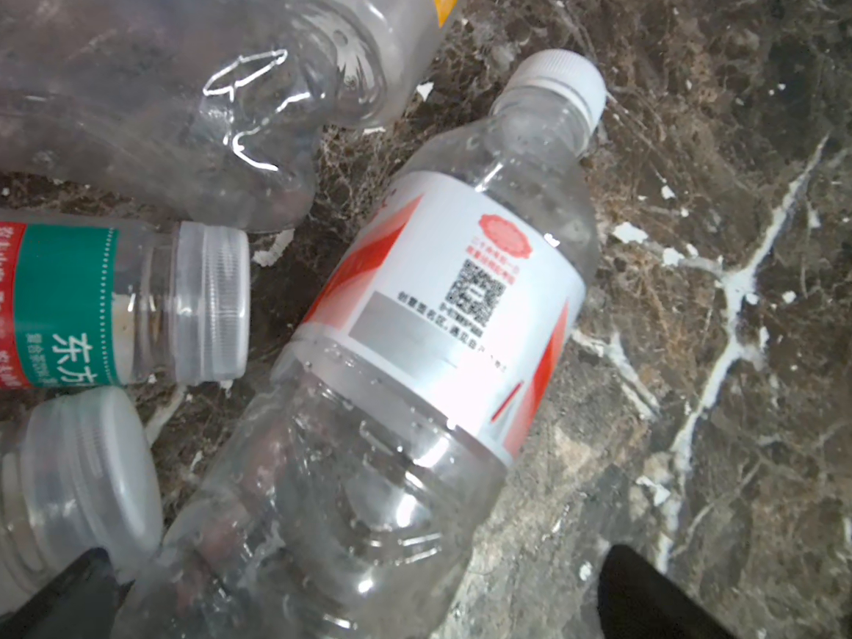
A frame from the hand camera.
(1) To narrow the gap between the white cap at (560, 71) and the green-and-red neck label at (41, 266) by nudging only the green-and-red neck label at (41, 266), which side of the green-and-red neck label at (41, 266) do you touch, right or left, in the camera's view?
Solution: Left
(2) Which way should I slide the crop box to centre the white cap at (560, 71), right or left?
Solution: Right
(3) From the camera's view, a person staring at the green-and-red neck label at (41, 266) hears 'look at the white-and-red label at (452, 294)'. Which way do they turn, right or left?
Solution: Right
